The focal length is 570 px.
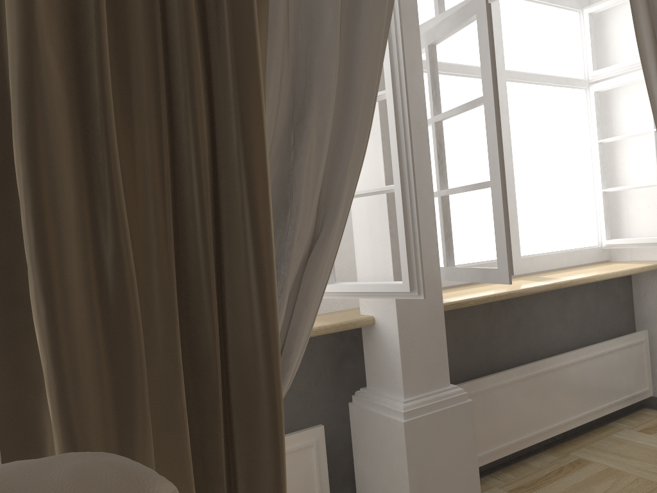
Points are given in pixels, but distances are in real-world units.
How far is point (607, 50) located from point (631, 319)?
149cm

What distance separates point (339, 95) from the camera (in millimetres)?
1331

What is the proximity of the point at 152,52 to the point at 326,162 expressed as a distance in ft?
1.49

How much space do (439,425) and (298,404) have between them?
1.65 feet

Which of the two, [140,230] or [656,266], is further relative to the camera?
[656,266]

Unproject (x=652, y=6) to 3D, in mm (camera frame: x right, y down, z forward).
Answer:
(1150, -852, 2017)

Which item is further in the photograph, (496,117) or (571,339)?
(571,339)

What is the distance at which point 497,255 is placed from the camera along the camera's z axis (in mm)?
1817

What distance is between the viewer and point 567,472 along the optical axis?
2.40 meters

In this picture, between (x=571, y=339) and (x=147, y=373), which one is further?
(x=571, y=339)

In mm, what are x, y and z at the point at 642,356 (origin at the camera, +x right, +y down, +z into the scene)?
(1640, 575, 2972)

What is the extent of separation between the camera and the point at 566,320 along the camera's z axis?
2.82 metres

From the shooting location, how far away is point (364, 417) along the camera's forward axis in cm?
191

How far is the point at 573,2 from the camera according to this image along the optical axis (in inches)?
123

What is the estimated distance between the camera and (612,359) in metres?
2.83

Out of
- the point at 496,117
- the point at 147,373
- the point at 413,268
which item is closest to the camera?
the point at 147,373

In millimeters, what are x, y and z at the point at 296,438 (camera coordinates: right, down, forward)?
(-105, 634, 1878)

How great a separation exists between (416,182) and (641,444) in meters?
1.78

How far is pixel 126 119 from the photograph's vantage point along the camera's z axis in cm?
97

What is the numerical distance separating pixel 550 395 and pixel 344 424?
105cm

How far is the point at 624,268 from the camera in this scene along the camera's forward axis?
2771mm

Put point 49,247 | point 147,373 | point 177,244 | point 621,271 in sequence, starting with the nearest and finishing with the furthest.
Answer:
point 49,247
point 147,373
point 177,244
point 621,271

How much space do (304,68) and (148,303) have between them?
24.5 inches
